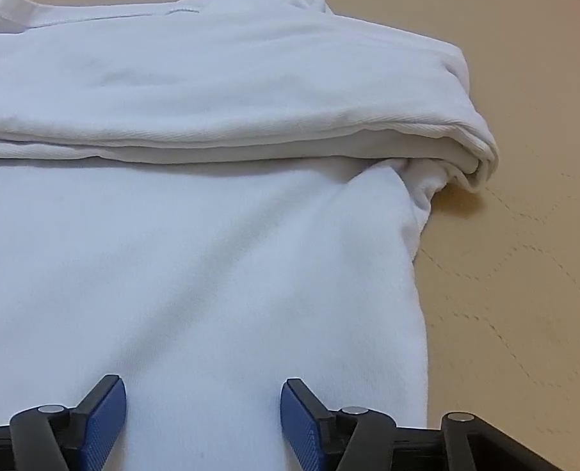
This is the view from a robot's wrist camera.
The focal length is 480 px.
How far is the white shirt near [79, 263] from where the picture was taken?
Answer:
About 19.0 cm.
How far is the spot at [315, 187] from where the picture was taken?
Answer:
About 22.2 cm.
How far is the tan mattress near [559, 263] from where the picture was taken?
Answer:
About 22.3 cm.
